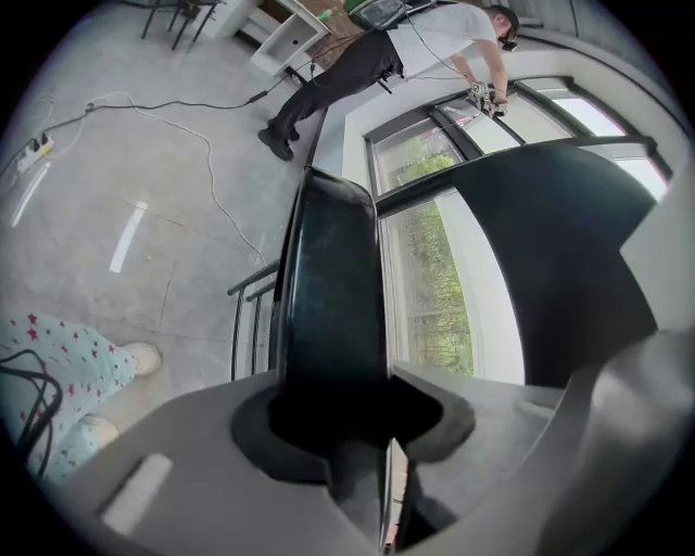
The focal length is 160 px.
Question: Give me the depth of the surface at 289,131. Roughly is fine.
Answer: 82 centimeters

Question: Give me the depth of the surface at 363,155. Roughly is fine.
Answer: 105 centimeters

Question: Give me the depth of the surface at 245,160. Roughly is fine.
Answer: 70 centimeters

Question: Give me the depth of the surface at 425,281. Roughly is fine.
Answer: 73 centimeters

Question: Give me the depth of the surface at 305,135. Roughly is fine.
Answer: 115 centimeters

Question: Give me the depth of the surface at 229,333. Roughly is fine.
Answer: 55 centimeters

